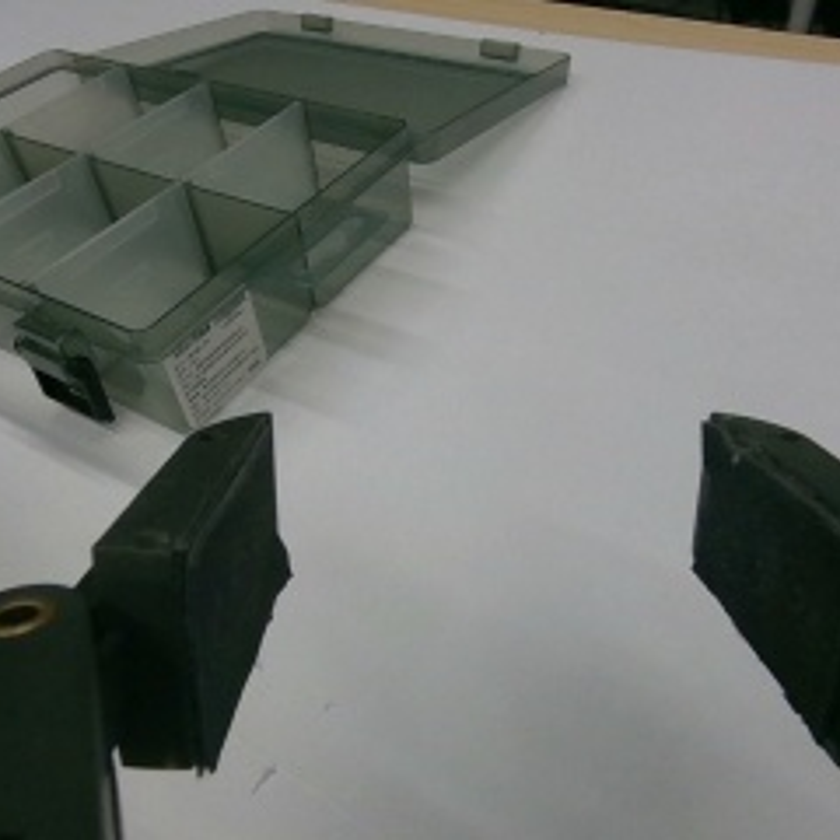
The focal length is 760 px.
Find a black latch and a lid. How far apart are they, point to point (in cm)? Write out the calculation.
Black latch: at (54, 348), depth: about 21.1 cm
Lid: at (446, 82), depth: about 37.5 cm
Difference across the image: about 18.5 cm
Depth difference = 37.5 - 21.1 = 16.4 cm
Total distance = sqrt(difference across the image^2 + depth difference^2) = sqrt(18.5^2 + 16.4^2) = 24.7 cm
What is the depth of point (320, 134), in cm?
29.0
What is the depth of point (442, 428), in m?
0.222
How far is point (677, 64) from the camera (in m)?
0.371
